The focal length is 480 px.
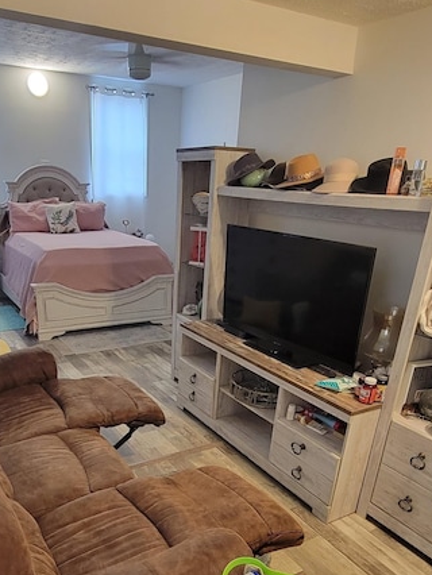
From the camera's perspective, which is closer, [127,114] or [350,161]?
[350,161]

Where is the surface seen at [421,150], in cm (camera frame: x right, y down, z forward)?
(89, -55, 242)

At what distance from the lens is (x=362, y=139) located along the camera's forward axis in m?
2.68

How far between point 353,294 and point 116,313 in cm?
301

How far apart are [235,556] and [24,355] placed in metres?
1.71

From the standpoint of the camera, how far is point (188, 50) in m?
2.37

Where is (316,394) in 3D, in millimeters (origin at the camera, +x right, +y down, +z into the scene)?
(460, 510, 2202)

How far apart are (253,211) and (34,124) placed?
4.07 m

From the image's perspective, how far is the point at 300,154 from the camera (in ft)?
9.91

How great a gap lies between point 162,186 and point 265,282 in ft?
15.9

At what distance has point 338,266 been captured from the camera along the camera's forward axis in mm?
2364

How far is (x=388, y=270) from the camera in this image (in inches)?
98.1

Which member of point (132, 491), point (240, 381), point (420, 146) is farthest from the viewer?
point (240, 381)

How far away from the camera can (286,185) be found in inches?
106

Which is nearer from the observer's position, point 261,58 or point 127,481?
point 127,481

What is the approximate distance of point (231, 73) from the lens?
6281mm

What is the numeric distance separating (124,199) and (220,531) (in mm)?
6163

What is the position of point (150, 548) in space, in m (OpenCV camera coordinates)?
(-0.21, 0.83, 1.37)

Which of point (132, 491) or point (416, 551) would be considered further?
point (416, 551)

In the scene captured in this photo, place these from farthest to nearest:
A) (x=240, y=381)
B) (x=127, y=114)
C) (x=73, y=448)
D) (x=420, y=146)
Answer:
(x=127, y=114), (x=240, y=381), (x=420, y=146), (x=73, y=448)

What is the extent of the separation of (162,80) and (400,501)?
5963 millimetres

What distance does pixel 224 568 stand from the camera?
3.61 ft

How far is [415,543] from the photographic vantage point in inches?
79.0
